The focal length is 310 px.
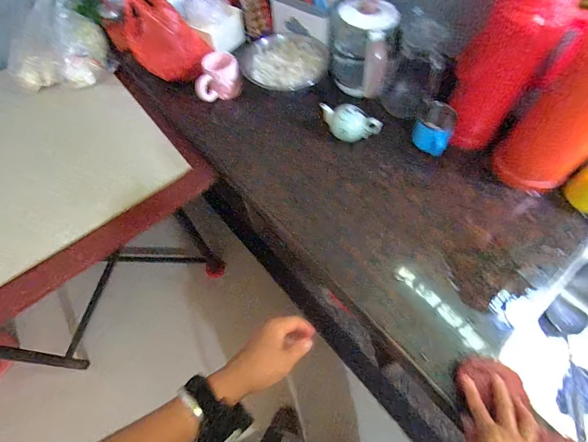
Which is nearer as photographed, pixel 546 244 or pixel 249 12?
pixel 546 244

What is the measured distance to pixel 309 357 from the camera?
4.134 feet

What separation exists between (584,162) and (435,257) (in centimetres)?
32.7

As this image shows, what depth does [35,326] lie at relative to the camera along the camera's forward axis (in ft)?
4.081

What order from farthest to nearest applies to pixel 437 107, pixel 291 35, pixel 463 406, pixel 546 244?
pixel 291 35 → pixel 437 107 → pixel 546 244 → pixel 463 406

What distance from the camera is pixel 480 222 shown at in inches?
25.54

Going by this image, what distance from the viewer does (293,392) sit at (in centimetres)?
121.0

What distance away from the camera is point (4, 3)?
3.548ft

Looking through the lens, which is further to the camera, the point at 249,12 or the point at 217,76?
the point at 249,12

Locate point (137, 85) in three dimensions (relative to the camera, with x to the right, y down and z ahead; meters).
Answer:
(-0.497, -0.431, 1.000)

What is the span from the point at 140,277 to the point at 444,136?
4.298 feet

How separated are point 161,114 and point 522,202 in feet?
3.253

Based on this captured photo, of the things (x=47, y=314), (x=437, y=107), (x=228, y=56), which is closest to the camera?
(x=437, y=107)

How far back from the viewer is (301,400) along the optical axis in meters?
1.194

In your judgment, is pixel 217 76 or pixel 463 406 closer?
pixel 463 406

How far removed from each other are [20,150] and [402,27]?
3.932ft

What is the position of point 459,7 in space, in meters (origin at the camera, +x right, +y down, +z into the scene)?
(0.333, -0.431, 0.634)

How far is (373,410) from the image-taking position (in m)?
1.369

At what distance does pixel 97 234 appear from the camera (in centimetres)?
71.5

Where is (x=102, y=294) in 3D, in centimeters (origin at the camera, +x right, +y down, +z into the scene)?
(-80.5, 30.7, 132.4)

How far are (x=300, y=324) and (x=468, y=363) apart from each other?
29.0 centimetres

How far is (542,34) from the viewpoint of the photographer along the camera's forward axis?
20.75 inches

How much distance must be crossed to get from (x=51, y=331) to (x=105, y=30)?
1158 millimetres
